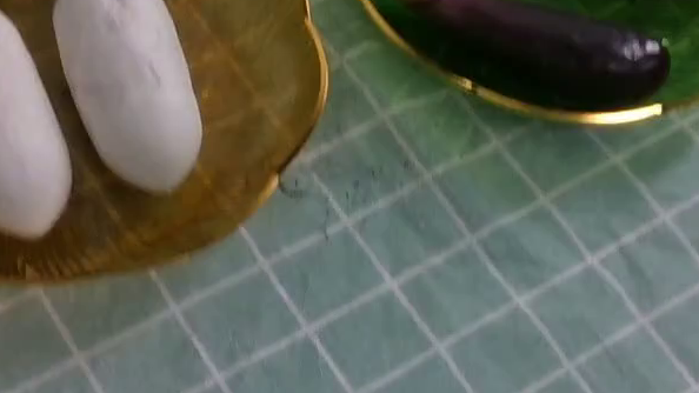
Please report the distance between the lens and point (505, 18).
About 54.9 cm.

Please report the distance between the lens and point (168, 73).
About 49.5 cm.

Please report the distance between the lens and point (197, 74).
About 55.6 cm.

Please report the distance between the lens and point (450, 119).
About 56.7 cm.

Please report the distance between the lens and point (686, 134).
About 58.4 cm.

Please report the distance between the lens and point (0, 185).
About 46.8 cm.

